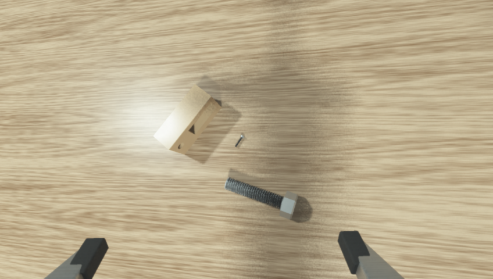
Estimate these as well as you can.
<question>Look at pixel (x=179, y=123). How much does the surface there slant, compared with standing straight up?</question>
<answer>Around 90 deg.</answer>
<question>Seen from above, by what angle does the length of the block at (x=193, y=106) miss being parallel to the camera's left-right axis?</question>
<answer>Around 51 deg.</answer>
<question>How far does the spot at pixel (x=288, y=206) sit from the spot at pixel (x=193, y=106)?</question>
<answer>Around 6.2 inches.</answer>
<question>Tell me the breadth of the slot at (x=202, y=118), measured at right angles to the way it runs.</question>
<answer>Around 0.8 inches.</answer>
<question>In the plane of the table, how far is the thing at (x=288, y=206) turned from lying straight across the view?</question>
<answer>Around 19 deg.</answer>
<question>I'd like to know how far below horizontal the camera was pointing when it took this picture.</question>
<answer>Around 73 deg.</answer>
